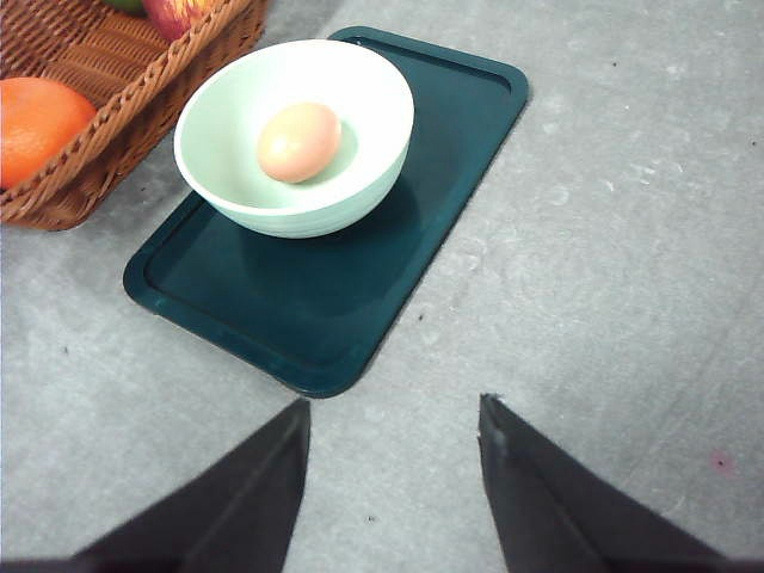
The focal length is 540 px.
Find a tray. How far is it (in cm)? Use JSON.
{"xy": [306, 309], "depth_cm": 30.7}
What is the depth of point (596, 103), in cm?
36.9
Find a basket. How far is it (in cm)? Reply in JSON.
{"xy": [104, 53], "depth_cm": 43.8}
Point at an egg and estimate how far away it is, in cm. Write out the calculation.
Position in the image: (299, 143)
Opposite edges: (267, 174), (331, 110)
Size in pixels = sqrt((331 - 267)^2 + (174 - 110)^2) = 91 px
True size ≈ 5.5 cm
Depth = focal length * true size / size in pixels = 540 * 5.5 / 91 = 32.6 cm
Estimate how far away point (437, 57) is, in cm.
39.7
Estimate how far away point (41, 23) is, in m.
0.418
